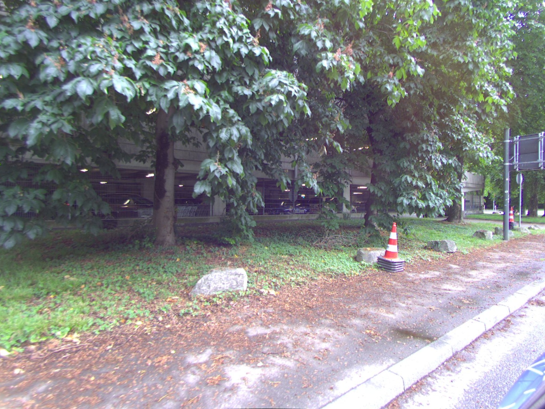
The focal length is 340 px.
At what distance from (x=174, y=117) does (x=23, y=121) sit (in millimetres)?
1567

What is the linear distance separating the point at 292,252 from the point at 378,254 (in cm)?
187

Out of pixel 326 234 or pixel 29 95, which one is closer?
pixel 29 95

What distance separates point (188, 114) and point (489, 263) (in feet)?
25.9

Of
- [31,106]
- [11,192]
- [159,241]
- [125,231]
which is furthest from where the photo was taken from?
[125,231]

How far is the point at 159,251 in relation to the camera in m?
6.46

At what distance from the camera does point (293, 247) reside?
26.2 ft

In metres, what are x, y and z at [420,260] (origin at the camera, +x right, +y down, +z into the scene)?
(3.48, 1.25, 8.02)

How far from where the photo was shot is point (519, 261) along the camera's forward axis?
8.32 meters

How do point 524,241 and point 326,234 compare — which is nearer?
point 326,234

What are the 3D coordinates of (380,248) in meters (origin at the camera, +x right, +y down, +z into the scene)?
(2.84, 1.11, 8.95)

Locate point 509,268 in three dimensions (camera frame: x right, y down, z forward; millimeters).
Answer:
(5199, 1343, 7523)

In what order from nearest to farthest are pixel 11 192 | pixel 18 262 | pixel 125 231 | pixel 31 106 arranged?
pixel 31 106, pixel 11 192, pixel 18 262, pixel 125 231

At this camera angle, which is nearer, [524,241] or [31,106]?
[31,106]

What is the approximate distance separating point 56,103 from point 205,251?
164 inches

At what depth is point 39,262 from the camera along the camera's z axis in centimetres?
515

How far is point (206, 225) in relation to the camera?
39.5 feet

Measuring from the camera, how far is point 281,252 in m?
7.59

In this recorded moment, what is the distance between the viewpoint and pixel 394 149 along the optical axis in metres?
10.0

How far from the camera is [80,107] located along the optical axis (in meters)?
3.17

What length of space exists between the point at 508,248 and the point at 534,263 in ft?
9.64

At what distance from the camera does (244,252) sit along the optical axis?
7179mm

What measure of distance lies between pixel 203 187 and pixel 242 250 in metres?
4.07
